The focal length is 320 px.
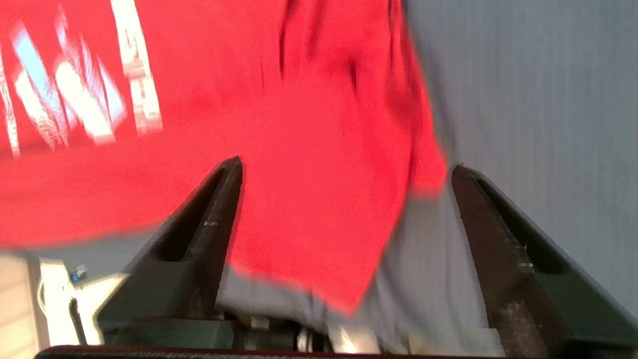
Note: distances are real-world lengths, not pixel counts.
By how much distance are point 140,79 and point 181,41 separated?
1.93 inches

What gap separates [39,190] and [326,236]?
0.957ft

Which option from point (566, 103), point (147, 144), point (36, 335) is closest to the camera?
point (566, 103)

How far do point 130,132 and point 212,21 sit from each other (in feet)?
0.375

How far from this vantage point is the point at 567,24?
0.165 metres

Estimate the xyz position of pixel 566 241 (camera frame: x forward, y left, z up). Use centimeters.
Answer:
(17.7, -13.6, -3.4)

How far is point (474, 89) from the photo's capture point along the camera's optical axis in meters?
0.185

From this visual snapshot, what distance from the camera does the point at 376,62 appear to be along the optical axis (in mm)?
197

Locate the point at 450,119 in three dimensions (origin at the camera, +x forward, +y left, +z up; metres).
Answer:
(0.191, -0.077, 0.037)

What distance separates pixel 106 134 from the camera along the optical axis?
273 millimetres

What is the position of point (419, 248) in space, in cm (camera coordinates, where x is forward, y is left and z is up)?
(20.4, -6.3, -4.3)

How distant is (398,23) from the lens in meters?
0.191

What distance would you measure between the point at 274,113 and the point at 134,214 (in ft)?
0.506

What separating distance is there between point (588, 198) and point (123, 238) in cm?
33.5

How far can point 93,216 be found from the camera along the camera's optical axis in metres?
0.284

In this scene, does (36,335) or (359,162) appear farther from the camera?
(36,335)

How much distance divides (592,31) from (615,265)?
0.122 m

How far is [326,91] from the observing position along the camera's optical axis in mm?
203

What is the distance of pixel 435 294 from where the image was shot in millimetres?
205

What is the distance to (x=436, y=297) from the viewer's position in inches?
8.09

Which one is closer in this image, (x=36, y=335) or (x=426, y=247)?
(x=426, y=247)

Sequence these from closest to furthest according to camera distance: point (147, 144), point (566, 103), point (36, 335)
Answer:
point (566, 103) → point (147, 144) → point (36, 335)

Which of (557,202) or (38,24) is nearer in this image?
(557,202)
